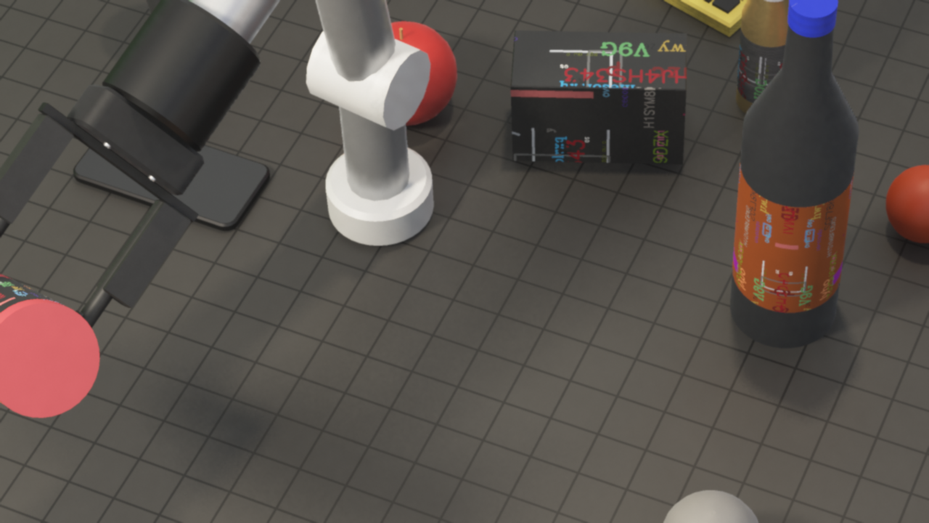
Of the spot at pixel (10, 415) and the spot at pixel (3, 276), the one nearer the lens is the spot at pixel (3, 276).
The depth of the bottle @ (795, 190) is 1.59 m.
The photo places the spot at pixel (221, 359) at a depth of 1.73 m.
